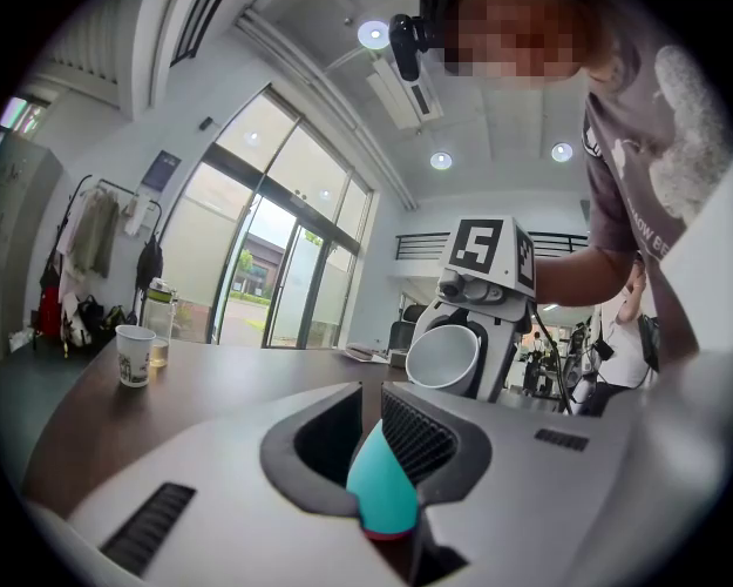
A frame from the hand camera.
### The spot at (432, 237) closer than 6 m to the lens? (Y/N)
Y

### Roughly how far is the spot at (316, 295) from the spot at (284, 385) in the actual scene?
296.4 cm

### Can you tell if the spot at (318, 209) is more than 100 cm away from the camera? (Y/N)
Y

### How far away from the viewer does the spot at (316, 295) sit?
324.0 cm

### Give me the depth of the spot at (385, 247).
452.9 cm

